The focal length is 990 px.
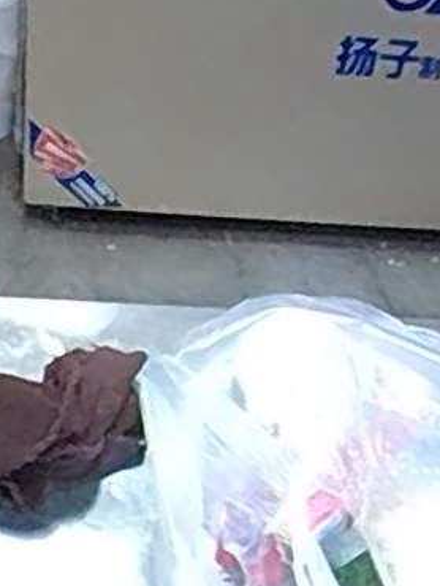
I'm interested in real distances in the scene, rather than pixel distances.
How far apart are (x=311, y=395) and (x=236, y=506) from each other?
0.054m

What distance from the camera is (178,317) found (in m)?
0.565

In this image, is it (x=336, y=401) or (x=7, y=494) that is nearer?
(x=336, y=401)

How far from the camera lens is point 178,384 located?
39.5 centimetres

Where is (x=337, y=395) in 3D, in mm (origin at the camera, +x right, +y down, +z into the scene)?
(46, 40, 392)

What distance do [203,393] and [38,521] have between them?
106 millimetres

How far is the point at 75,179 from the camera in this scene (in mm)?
2060

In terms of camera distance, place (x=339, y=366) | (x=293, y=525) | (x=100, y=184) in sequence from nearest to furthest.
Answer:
1. (x=293, y=525)
2. (x=339, y=366)
3. (x=100, y=184)

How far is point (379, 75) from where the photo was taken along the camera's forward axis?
1.942 meters

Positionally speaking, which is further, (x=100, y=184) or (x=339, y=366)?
(x=100, y=184)

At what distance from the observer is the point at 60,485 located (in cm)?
43.8

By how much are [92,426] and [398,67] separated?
160.9 centimetres

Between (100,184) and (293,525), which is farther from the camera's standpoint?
(100,184)

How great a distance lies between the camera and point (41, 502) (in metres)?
0.437

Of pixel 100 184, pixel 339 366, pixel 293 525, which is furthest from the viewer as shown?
pixel 100 184

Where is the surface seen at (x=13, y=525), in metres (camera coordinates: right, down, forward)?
(-0.091, 0.102, 0.427)

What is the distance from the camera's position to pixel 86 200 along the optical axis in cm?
207.1

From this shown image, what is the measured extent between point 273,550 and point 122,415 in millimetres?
121

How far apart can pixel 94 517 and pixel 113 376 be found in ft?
0.266

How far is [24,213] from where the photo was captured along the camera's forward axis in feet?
6.907

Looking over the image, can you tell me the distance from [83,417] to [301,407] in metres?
0.108

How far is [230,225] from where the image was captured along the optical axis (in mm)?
2102

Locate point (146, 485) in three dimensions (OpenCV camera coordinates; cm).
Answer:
(-3.4, 9.1, 46.2)
